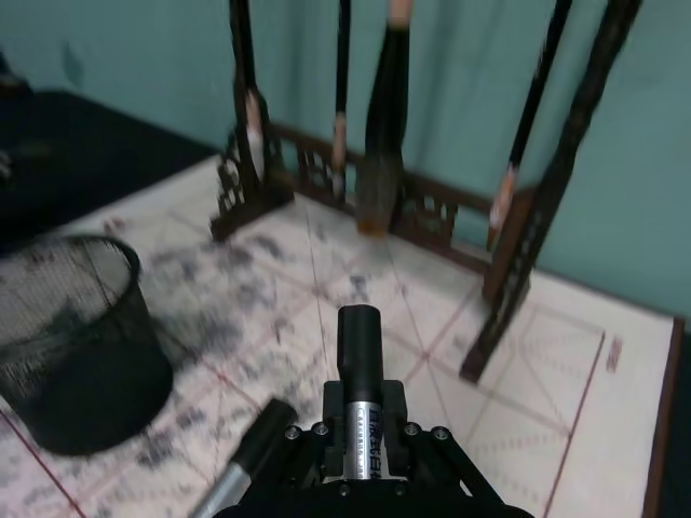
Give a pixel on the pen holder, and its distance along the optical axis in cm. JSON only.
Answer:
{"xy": [70, 345], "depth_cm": 18.8}

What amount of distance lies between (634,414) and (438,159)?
246 mm

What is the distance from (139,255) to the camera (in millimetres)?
375

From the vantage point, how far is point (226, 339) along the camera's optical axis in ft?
0.992

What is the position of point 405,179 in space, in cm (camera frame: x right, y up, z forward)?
(4.2, 5.4, 28.7)

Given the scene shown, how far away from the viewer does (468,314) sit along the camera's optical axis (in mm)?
328

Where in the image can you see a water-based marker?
[358, 345]

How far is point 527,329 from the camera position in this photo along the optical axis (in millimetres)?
317

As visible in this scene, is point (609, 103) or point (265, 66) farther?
point (265, 66)

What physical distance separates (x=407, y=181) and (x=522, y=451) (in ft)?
0.591

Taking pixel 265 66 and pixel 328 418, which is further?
pixel 265 66

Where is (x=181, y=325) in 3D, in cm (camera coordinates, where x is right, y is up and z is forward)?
(-11.8, -4.9, 31.2)

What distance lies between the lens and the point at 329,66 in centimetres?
40.6

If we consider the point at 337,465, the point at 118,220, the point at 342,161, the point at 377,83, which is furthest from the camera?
the point at 118,220

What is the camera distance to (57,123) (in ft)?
1.962

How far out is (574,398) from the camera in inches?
10.62

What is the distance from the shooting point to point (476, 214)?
0.269m

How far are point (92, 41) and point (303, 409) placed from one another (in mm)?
625

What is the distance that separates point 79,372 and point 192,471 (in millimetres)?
82
